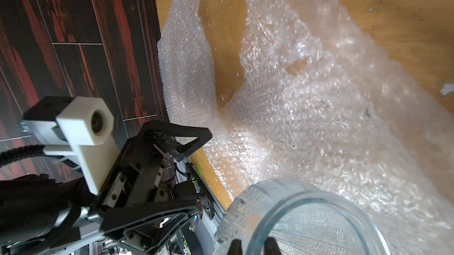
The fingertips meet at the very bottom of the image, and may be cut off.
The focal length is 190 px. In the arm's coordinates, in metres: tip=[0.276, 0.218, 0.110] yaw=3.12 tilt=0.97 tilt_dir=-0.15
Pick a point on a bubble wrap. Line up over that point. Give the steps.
Bubble wrap: at (329, 119)
Spot straight below the gripper: (357, 183)
Error right in the picture ≈ -0.031 m
Error up in the picture ≈ 0.040 m
Picture right, in the arm's axes = (cos(yaw), sin(yaw)) = (cos(3.12), sin(3.12)) = (-1.000, 0.022)
Picture up, in the arm's axes = (-sin(yaw), cos(yaw)) = (-0.022, -1.000)
Move = error right * picture right + error up * picture up = -0.031 * (-1.000, 0.022) + 0.040 * (-0.022, -1.000) = (0.030, -0.041) m
Target = tip + move = (0.276, 0.218) + (0.030, -0.041) = (0.306, 0.177) m
Length of the move = sqrt(0.030^2 + (-0.041)^2) = 0.051 m
Already lined up (within 0.02 m)? 0.051 >= 0.02, so no
